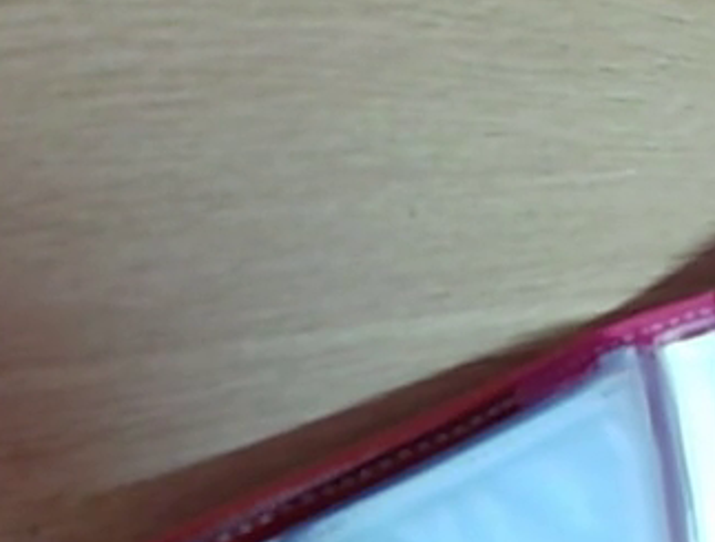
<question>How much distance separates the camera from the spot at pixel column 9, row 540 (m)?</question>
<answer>0.102m</answer>
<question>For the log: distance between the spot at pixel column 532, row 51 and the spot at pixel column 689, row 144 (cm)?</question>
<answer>3.5cm</answer>
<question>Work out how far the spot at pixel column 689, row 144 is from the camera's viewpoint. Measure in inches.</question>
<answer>5.9in</answer>
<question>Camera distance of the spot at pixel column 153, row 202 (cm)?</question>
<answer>10.9cm</answer>
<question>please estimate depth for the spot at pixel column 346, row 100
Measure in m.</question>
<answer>0.120m</answer>
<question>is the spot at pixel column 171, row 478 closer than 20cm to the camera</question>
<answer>yes</answer>
